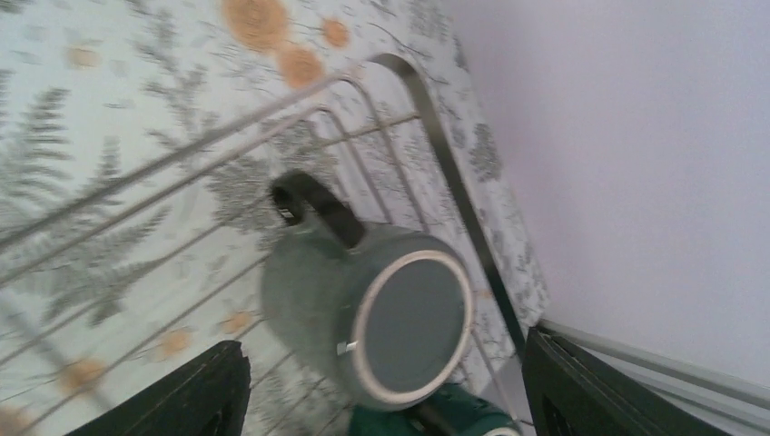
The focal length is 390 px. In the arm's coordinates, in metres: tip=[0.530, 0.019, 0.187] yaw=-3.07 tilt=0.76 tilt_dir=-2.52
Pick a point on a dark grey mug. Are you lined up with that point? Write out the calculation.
Dark grey mug: at (367, 295)
Where the gripper would land, going straight down: (215, 263)
Error right in the picture ≈ 0.032 m
Error up in the picture ≈ -0.001 m
Picture right, in the arm's axes = (cos(yaw), sin(yaw)) = (cos(-3.07), sin(-3.07)) = (-0.997, -0.072)
Picture up, in the arm's axes = (-sin(yaw), cos(yaw)) = (0.072, -0.997)
Move = error right × picture right + error up × picture up = 0.032 × (-0.997, -0.072) + (-0.001) × (0.072, -0.997) = (-0.032, -0.001) m
New position = tip + move = (0.530, 0.019) + (-0.032, -0.001) = (0.498, 0.018) m
Length of the move = √((-0.032)² + (-0.001)²) = 0.032 m
Lined up (within 0.02 m)? 0.032 ≥ 0.02, so no
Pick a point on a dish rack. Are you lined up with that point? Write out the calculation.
Dish rack: at (12, 241)
Where the gripper would land, going straight down: (215, 263)
Error right in the picture ≈ -0.088 m
Error up in the picture ≈ 0.020 m
Picture right, in the arm's axes = (cos(yaw), sin(yaw)) = (cos(-3.07), sin(-3.07)) = (-0.997, -0.072)
Picture up, in the arm's axes = (-sin(yaw), cos(yaw)) = (0.072, -0.997)
Move = error right × picture right + error up × picture up = -0.088 × (-0.997, -0.072) + 0.020 × (0.072, -0.997) = (0.089, -0.014) m
New position = tip + move = (0.530, 0.019) + (0.089, -0.014) = (0.619, 0.005) m
Length of the move = √(0.089² + (-0.014)²) = 0.090 m
Lined up (within 0.02 m)? 0.090 ≥ 0.02, so no
